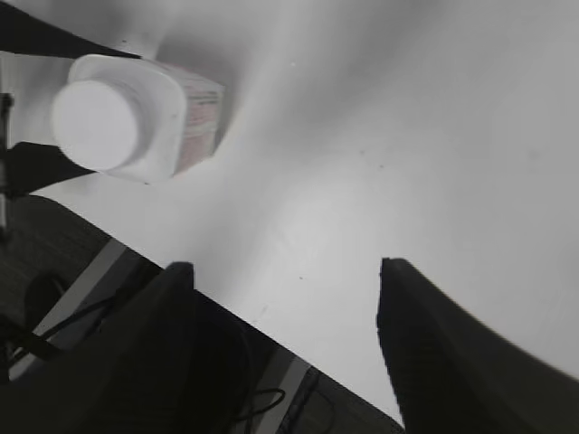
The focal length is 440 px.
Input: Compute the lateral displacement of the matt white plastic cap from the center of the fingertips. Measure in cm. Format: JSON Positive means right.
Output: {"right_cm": -7.8}
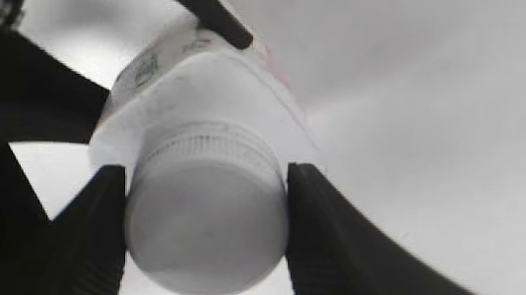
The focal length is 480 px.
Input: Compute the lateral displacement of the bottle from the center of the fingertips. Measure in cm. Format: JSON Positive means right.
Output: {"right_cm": -0.1}
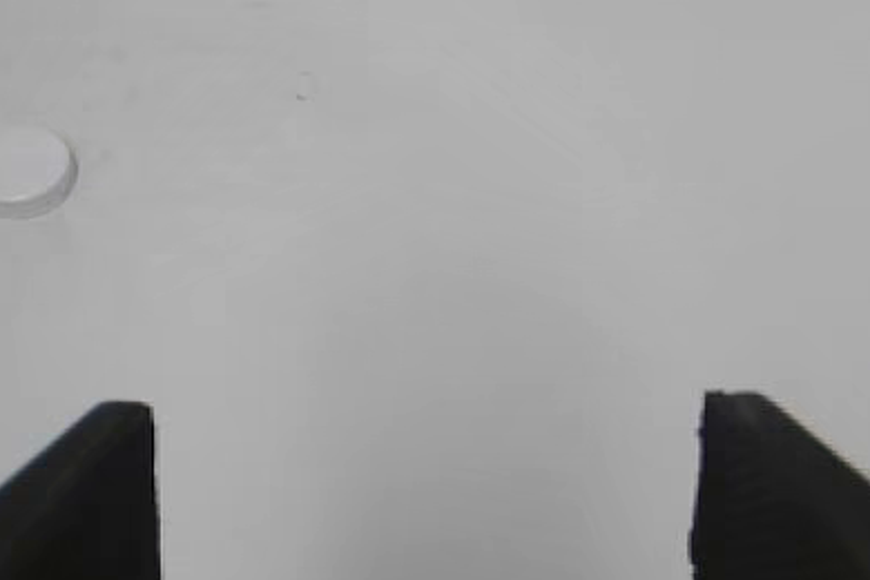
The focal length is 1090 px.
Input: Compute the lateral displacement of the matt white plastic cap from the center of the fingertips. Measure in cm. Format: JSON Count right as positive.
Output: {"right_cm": -15.8}
